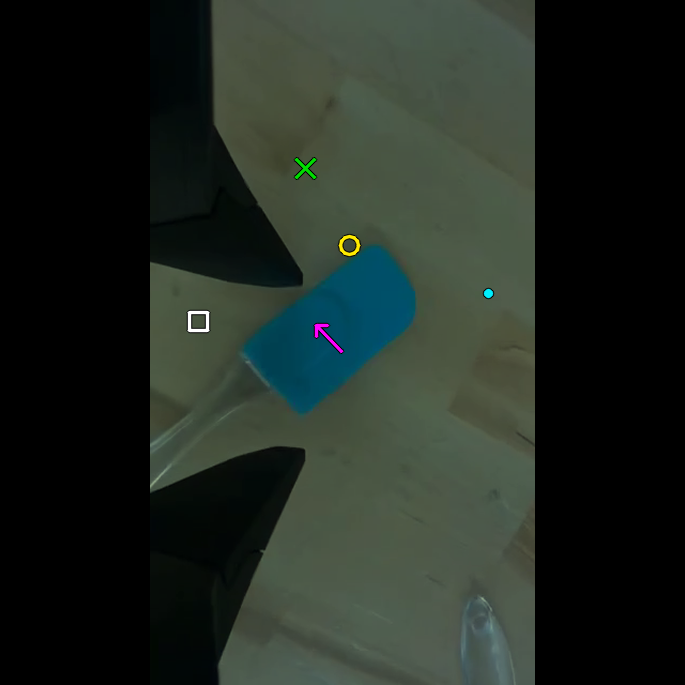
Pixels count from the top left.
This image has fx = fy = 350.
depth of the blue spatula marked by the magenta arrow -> 11.9 centimetres
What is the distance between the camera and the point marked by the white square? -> 12.2 centimetres
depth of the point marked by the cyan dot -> 12.8 centimetres
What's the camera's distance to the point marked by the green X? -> 12.2 centimetres
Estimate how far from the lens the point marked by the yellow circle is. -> 12.4 centimetres
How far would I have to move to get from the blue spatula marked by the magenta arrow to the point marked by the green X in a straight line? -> 5.6 centimetres
